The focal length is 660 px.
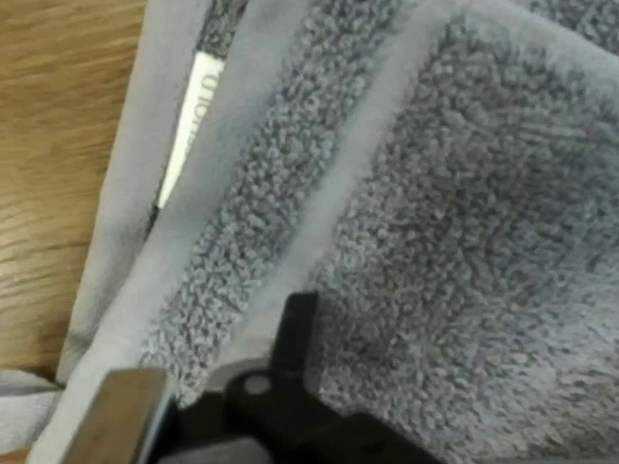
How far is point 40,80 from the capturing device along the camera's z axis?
18.0cm

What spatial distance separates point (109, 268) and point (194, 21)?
0.223 ft

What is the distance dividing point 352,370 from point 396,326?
0.017m

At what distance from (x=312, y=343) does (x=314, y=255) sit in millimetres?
35

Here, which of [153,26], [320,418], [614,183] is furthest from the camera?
[153,26]

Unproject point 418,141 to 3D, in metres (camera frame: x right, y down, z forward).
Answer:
(0.026, -0.021, 0.153)

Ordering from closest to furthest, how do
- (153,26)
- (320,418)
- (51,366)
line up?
1. (320,418)
2. (153,26)
3. (51,366)

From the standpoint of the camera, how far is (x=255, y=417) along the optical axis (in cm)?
10.7

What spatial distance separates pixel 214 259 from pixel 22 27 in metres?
0.075

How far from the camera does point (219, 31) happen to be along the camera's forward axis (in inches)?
6.44

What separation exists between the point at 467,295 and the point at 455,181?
28 millimetres

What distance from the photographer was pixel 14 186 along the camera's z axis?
0.189 metres

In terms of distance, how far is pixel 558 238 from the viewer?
0.495ft

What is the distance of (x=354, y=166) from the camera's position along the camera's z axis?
0.522 feet

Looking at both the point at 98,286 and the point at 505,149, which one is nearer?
the point at 505,149

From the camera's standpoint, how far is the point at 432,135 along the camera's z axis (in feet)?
0.498

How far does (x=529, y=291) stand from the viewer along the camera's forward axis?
15.5 cm

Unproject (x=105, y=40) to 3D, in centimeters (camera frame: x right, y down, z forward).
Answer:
(-5.0, -4.8, 17.4)

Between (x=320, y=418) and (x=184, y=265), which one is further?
(x=184, y=265)

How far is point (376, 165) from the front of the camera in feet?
0.517

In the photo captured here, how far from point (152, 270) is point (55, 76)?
0.182 feet

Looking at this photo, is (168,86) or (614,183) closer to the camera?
(614,183)

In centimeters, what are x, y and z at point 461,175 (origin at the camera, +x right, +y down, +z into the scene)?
(3.6, -1.3, 15.3)
